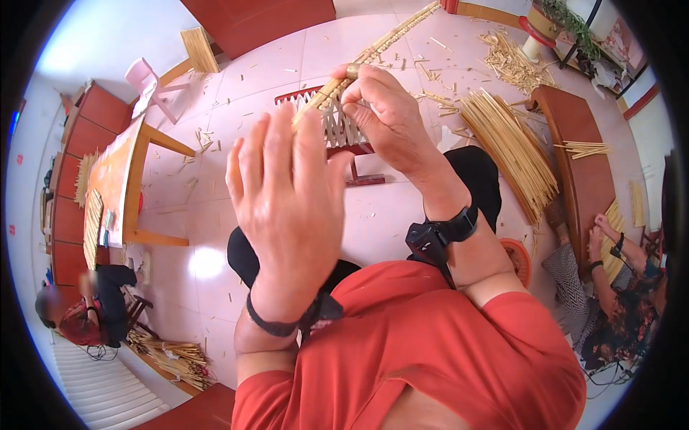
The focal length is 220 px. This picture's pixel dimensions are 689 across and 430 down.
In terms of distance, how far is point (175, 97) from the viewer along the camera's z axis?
47.42 inches

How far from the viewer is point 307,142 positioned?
5.57 inches

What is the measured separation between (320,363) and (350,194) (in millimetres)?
644

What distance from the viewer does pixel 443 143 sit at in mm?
810

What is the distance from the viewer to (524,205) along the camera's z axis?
0.687m

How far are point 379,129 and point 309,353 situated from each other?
0.281 meters

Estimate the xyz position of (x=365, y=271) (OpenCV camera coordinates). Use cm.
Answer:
(4.4, 13.5, 43.3)

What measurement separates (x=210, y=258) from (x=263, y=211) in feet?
3.640

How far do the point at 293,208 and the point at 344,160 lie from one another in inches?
2.80

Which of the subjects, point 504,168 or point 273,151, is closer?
point 273,151

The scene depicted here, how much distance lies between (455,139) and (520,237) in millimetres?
504

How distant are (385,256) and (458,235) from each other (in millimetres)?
572

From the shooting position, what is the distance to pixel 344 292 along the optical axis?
39.1cm

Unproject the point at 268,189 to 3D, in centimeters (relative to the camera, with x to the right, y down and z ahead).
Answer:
(-4.9, -1.1, 14.0)

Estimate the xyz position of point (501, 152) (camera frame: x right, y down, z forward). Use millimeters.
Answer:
(648, -218, 718)

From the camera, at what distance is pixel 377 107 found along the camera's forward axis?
194mm

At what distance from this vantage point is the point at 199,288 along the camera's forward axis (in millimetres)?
901

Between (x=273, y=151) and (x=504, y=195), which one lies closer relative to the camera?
(x=273, y=151)

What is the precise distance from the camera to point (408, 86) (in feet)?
2.933

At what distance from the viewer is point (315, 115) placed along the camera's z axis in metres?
0.152
